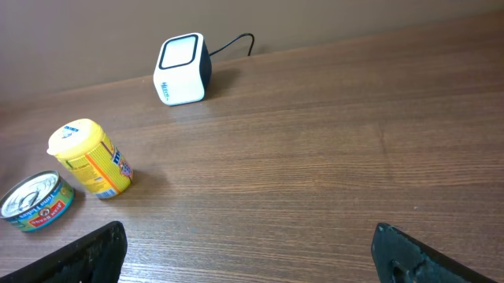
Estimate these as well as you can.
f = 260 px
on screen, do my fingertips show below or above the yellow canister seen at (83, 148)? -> below
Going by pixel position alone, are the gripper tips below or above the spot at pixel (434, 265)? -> above
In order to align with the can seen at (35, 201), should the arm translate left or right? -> left
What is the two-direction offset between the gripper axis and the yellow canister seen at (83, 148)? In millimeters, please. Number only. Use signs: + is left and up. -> +182, -52
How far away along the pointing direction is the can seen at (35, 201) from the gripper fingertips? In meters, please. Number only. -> 0.173
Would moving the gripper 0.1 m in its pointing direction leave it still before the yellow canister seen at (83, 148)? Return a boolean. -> true
